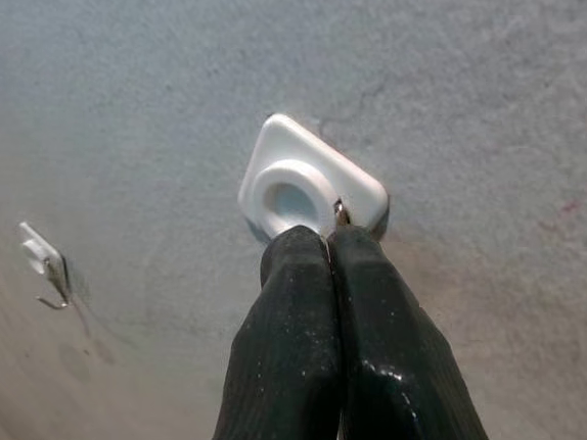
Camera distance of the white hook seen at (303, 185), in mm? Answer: It's about 117 mm away.
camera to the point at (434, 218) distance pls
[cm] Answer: About 10.7 cm.
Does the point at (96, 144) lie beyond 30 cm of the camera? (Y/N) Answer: N
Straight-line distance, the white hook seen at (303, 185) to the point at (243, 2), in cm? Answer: Just about 5.1 cm.
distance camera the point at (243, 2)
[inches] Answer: 4.3 in from the camera.
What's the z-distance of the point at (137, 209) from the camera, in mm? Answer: About 188 mm.
